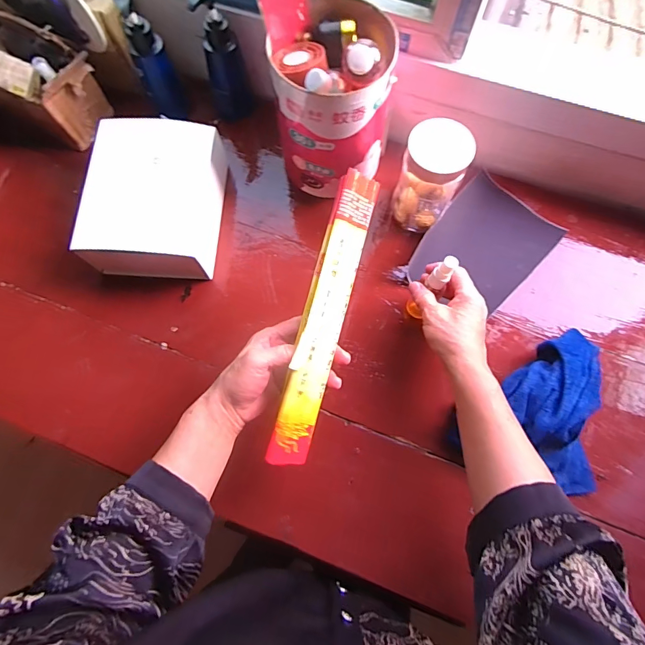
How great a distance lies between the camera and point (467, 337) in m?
0.408

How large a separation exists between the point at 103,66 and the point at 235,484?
57.9cm

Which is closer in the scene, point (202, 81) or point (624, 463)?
point (624, 463)

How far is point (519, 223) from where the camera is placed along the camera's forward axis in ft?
1.827

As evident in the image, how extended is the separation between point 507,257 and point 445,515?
331 mm

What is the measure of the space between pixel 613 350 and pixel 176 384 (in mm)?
550

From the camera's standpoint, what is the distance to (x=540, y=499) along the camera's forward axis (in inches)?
12.44

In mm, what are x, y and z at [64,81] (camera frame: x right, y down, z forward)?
(-326, -304, 514)

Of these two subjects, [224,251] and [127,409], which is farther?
[224,251]

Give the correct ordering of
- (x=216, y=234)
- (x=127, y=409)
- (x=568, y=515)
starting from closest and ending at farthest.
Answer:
(x=568, y=515) → (x=127, y=409) → (x=216, y=234)

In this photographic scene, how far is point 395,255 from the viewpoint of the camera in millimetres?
552

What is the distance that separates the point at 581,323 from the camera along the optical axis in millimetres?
523

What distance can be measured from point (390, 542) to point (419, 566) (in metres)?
0.038

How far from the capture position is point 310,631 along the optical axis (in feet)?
0.960

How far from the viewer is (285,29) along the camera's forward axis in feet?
1.466

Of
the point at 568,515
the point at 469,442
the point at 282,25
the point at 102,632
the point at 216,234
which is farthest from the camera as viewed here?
the point at 216,234

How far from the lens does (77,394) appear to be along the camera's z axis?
0.498 meters

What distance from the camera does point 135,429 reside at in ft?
1.602

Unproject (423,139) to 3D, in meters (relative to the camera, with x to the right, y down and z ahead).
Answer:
(0.112, -0.203, 0.451)

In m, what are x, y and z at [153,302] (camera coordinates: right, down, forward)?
(-0.222, -0.026, 0.534)

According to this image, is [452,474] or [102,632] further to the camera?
[452,474]

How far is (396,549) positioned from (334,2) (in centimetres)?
60.4

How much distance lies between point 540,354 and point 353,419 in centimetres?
23.7
